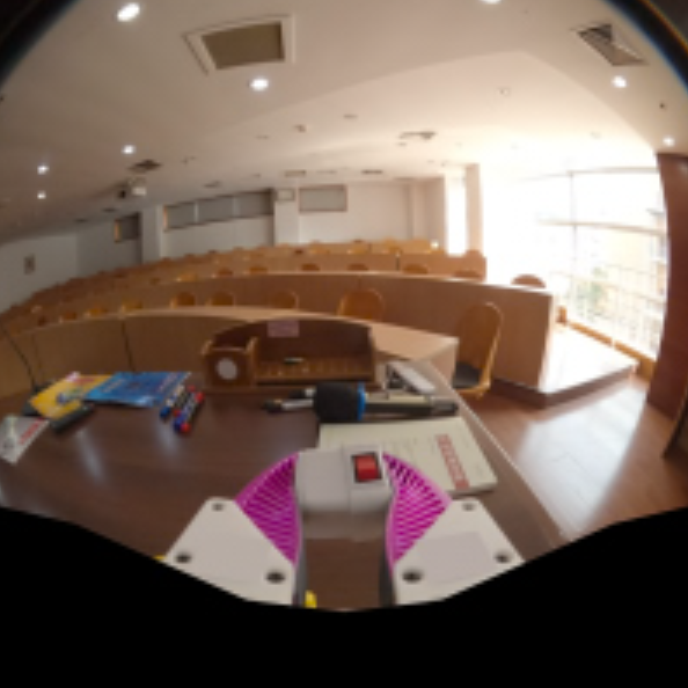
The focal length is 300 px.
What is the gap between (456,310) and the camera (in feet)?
7.785

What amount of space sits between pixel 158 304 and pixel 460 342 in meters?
3.810

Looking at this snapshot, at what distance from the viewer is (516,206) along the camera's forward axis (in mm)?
4371

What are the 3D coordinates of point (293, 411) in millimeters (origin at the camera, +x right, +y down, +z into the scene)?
(-101, 137, 598)

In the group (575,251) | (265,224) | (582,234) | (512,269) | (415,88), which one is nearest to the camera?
(415,88)

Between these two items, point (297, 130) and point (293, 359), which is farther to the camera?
point (297, 130)

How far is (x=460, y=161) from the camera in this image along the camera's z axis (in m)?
4.133

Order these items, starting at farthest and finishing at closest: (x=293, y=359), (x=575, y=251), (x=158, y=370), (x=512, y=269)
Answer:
(x=512, y=269) → (x=575, y=251) → (x=158, y=370) → (x=293, y=359)

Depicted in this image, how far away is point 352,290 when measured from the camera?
9.263ft

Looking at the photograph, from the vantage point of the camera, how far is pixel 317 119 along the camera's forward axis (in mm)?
2390

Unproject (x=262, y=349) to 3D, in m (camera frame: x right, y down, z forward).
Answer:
(-0.203, 0.013, 0.738)

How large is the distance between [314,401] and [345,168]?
5.471 m

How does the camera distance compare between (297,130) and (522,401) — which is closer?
(522,401)

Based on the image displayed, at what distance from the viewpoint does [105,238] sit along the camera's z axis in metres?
5.871

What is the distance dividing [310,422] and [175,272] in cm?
516.5

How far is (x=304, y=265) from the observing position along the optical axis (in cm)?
389.6

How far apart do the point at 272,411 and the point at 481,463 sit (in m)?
0.403

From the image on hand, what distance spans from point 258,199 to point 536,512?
7686 mm

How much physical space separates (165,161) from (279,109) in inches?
70.18

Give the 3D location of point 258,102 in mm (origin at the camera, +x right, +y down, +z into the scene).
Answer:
(-691, -1939, 1785)

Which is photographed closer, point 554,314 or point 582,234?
point 554,314

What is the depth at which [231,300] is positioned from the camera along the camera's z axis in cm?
304.2

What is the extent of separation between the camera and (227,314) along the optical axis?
85.80 inches
